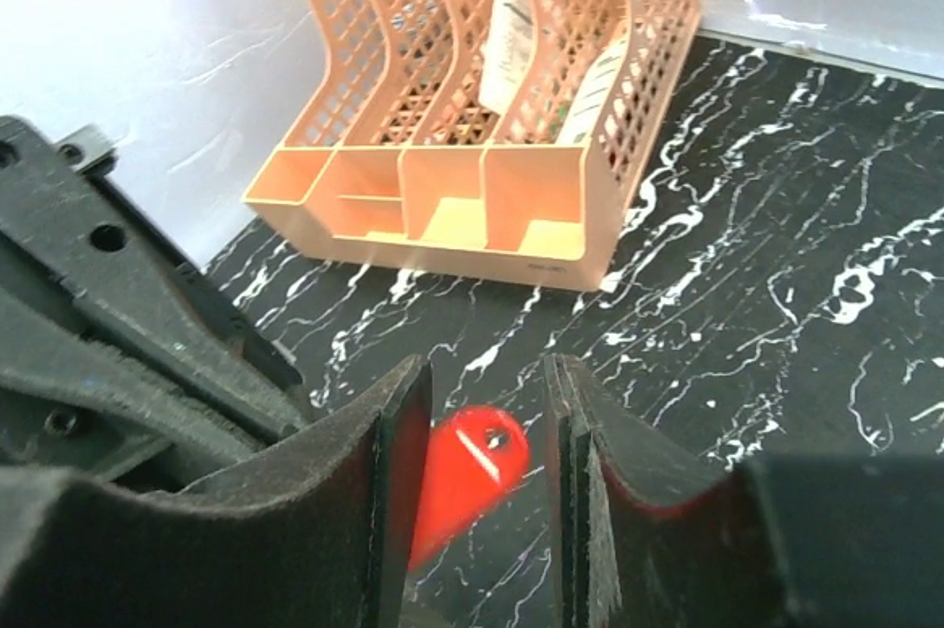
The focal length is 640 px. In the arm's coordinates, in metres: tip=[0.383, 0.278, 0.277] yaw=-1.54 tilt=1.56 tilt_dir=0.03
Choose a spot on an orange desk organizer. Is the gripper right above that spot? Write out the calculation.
Orange desk organizer: pixel (394, 173)
Going straight down, the gripper lands at: (693, 604)
Gap right in the image ≈ -0.173 m
Gap up in the image ≈ 0.338 m
Image right, in the arm's axes = (cos(yaw), sin(yaw)) = (cos(-1.54), sin(-1.54)) = (0.031, -1.000)
Image up, in the arm's axes = (-sin(yaw), cos(yaw)) = (1.000, 0.031)
Move = gap right × image right + gap up × image up = -0.173 × (0.031, -1.000) + 0.338 × (1.000, 0.031) = (0.333, 0.183) m
New position = tip + move = (0.383, 0.278) + (0.333, 0.183) = (0.716, 0.461) m
Length of the move = √(0.333² + 0.183²) = 0.380 m
Lined up (within 0.02 m)? 0.380 ≥ 0.02, so no
